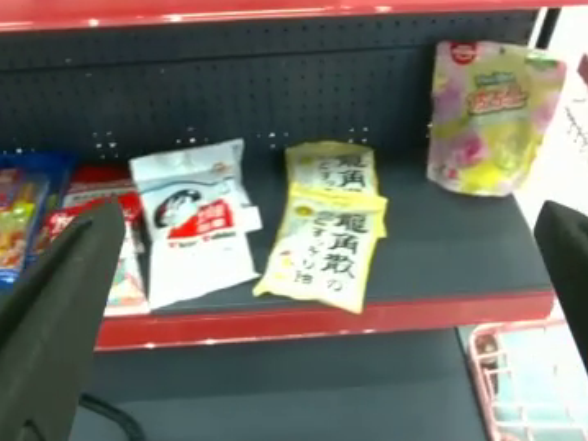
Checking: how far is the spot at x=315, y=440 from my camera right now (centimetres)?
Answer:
94.1 cm
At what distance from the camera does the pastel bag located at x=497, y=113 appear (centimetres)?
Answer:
73.4 cm
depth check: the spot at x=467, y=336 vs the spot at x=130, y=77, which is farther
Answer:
the spot at x=467, y=336
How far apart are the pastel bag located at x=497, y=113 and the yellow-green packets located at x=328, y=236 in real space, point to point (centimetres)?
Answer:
28.2 cm
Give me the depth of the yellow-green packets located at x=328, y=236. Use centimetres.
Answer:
70.5 cm
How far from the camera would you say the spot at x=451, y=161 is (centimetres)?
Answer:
77.4 cm
